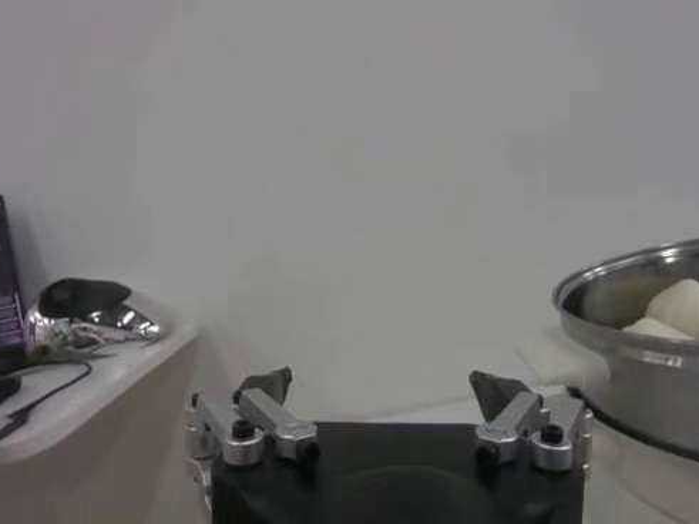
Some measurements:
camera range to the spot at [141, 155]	27.9 inches.
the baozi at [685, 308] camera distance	15.8 inches.
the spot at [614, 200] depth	25.5 inches.
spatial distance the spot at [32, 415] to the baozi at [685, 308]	24.3 inches.
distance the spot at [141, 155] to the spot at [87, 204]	4.6 inches.
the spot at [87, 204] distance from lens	28.6 inches.
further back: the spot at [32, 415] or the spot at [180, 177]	The spot at [180, 177].
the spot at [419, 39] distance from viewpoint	25.3 inches.
